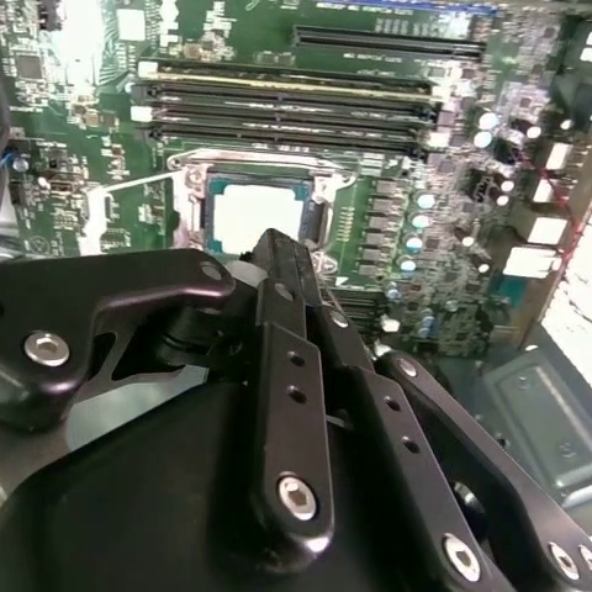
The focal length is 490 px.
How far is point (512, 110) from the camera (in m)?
0.249
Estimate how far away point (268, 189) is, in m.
0.269
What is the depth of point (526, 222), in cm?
26.1
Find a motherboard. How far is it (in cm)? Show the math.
Position in the image: (400, 135)
Edges: (10, 173), (577, 179)
Span in pixels = √((577 - 10)² + (179 - 173)²) = 567 px
Physical span ≈ 30.7 cm
Depth = focal length × physical span / span in pixels = 490 × 30.7 / 567 = 26.5 cm
